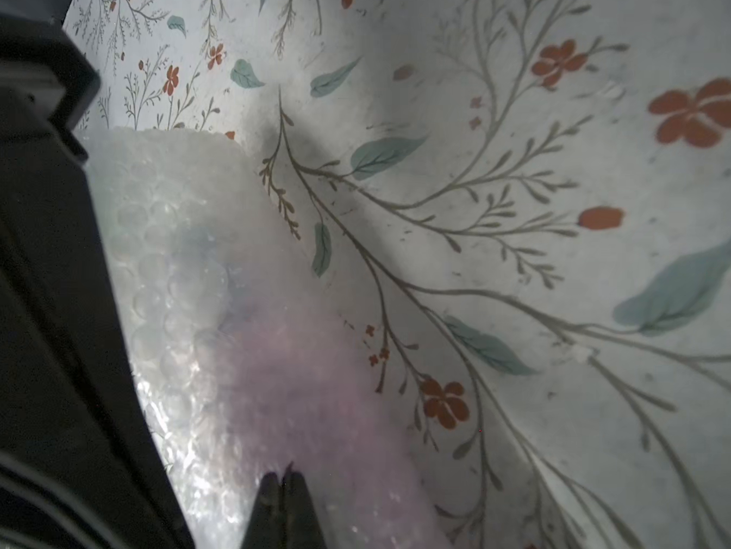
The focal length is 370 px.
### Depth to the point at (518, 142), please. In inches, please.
I'd estimate 5.1 in.

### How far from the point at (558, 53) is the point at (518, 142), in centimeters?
Around 2.6 cm, point to point.

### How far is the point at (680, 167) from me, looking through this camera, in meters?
0.112 m, roughly.

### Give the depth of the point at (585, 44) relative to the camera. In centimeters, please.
Its depth is about 12.5 cm.

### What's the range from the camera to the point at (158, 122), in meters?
It's roughly 0.232 m from the lens.

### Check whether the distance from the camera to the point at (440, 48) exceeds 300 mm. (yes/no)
no

